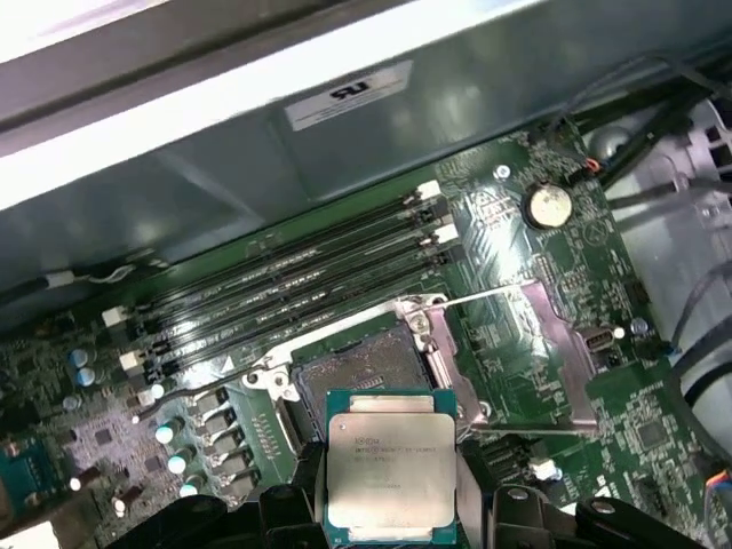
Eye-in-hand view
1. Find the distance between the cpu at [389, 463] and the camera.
Approx. 6.0 inches.
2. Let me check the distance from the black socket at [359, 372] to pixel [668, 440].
Approx. 6.2 inches.
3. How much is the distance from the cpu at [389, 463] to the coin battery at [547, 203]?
Approx. 5.5 inches.
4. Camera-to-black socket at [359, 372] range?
Approx. 8.4 inches.
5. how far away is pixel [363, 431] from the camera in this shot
Approx. 6.0 inches.
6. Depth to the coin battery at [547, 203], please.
Approx. 8.4 inches.
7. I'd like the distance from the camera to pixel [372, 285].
Approx. 8.4 inches.
